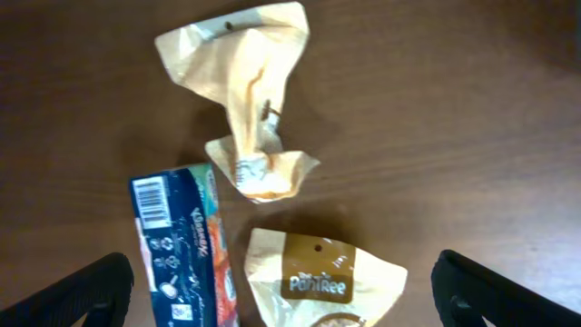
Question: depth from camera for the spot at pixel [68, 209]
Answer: 372 millimetres

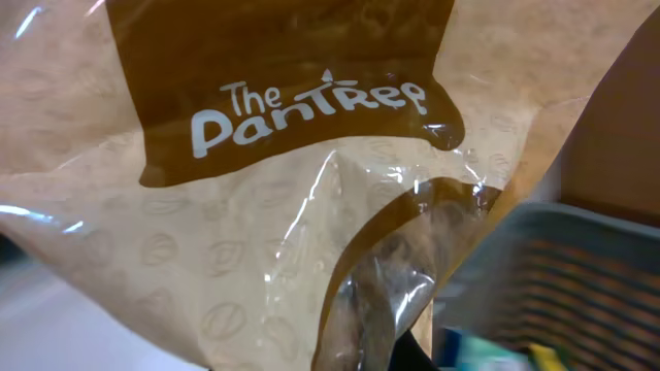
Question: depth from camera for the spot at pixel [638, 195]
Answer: 766 millimetres

